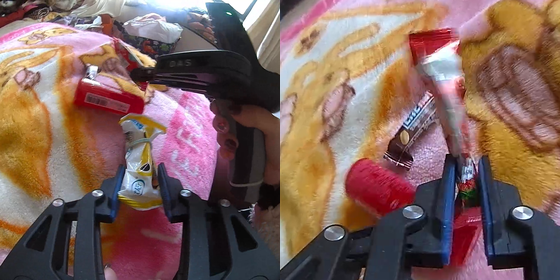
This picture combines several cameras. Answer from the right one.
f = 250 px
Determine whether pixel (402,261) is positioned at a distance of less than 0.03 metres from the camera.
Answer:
Nope
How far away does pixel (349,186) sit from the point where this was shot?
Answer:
167 millimetres
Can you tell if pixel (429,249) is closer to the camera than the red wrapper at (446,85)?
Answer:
Yep
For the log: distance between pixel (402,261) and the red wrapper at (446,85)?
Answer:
84 millimetres
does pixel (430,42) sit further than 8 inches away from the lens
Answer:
Nope
